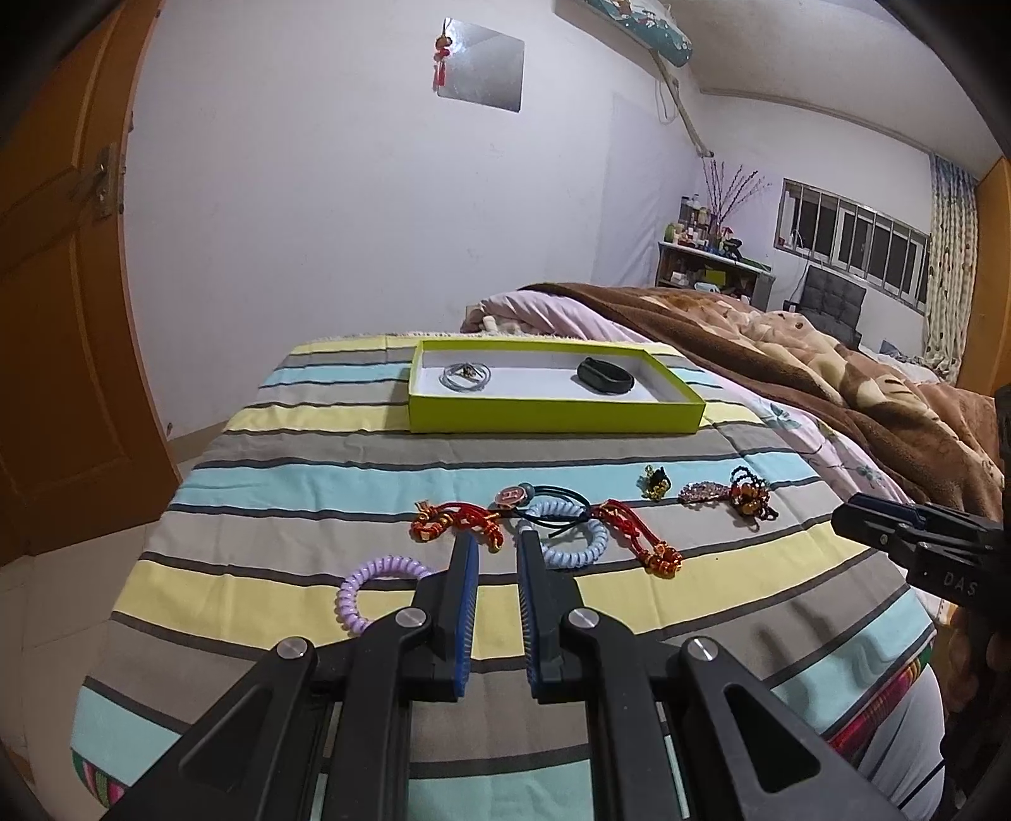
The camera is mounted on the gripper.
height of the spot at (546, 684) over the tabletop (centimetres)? Around 9.9 cm
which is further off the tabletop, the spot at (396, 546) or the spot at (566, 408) The spot at (566, 408)
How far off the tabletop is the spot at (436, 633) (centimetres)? Around 9.9 cm
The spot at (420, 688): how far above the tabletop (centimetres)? Around 9.8 cm
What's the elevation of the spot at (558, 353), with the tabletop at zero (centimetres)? Around 1.9 cm
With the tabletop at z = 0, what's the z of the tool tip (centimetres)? Around 7.4 cm
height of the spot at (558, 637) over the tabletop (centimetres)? Around 9.9 cm
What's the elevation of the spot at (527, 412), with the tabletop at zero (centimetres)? Around 2.1 cm
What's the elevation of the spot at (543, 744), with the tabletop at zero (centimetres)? Around 0.0 cm
